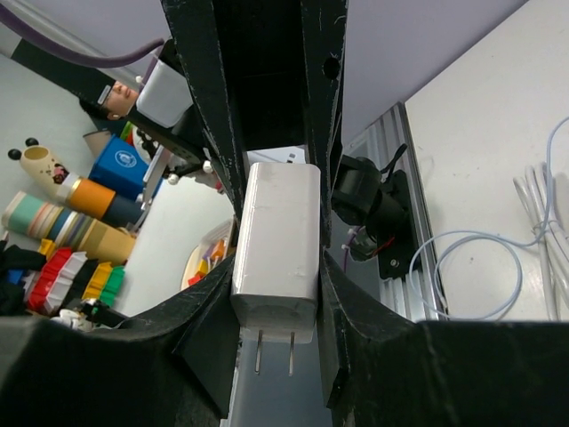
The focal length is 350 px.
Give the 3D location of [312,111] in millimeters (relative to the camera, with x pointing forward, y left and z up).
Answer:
(157, -9, 45)

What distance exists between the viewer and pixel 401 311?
1.611 feet

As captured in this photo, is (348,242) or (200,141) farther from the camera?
(348,242)

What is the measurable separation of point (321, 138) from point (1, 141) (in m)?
2.898

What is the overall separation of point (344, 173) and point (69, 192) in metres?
2.319

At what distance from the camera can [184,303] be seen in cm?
8.6

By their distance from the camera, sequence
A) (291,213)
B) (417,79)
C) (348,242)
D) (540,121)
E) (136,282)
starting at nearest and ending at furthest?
(291,213), (540,121), (348,242), (417,79), (136,282)

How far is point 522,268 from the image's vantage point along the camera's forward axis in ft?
1.266

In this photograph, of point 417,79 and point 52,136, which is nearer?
point 417,79

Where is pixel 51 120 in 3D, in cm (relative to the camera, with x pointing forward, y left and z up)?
(251.5, 175.2, 66.3)

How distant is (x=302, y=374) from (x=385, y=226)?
0.950 feet

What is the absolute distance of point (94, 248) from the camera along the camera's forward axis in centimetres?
217.4

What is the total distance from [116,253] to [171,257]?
0.667 meters

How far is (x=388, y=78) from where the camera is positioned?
27.65 inches

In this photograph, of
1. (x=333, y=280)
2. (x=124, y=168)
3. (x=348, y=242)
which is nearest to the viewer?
(x=333, y=280)

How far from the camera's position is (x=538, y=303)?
14.04 inches

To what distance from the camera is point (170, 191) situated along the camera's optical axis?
2528mm

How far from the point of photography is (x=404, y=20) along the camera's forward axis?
61.5 cm

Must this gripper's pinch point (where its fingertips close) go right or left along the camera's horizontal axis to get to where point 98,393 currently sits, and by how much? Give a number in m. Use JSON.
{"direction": "left", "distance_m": 0.020}

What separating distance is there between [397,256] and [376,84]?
1.232ft

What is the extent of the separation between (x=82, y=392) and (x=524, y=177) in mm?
507

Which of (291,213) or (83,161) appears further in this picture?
(83,161)

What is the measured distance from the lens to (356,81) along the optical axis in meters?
0.711

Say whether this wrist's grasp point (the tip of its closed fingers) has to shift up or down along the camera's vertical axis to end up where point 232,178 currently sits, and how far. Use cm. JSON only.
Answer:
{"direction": "up", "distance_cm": 3.4}

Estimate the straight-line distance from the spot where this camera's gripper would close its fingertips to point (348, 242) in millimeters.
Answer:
513

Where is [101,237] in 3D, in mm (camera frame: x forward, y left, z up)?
(2202, 1205, -167)

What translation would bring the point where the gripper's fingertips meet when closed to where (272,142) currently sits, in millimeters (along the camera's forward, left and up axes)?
(45, 5, 57)
